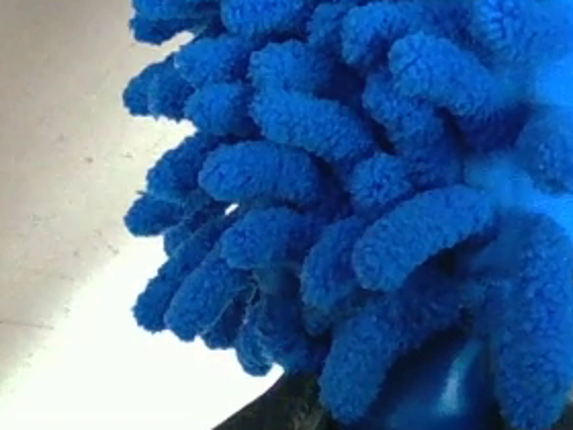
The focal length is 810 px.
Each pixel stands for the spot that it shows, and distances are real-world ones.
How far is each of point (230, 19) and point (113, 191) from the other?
0.912ft

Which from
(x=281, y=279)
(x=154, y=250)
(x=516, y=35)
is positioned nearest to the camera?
(x=516, y=35)

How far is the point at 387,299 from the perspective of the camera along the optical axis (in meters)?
0.099

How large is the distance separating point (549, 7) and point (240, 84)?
0.042 meters

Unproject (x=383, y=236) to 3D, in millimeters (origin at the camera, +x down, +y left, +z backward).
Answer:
(2, -11, -92)

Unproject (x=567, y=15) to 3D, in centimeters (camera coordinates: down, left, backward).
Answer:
(-2.4, -3.3, -9.2)

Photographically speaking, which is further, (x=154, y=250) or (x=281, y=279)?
(x=154, y=250)

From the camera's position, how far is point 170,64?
4.77 inches

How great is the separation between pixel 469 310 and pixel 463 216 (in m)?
0.014

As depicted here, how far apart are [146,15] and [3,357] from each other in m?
0.275

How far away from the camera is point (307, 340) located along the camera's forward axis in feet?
0.370

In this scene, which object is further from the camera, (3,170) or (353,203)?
(3,170)

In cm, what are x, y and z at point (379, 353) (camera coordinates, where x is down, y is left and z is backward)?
(1.7, -1.1, -9.8)

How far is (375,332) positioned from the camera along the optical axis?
98 mm

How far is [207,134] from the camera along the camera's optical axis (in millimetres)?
116

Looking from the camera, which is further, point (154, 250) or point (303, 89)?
point (154, 250)

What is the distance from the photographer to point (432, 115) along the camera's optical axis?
0.313ft

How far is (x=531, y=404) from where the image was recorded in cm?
9.0

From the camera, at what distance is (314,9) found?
106mm

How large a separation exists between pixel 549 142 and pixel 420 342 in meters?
0.030

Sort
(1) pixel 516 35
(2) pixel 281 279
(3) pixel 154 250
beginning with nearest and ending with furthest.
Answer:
(1) pixel 516 35, (2) pixel 281 279, (3) pixel 154 250

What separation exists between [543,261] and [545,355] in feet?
0.037

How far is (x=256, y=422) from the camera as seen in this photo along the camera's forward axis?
0.100 metres
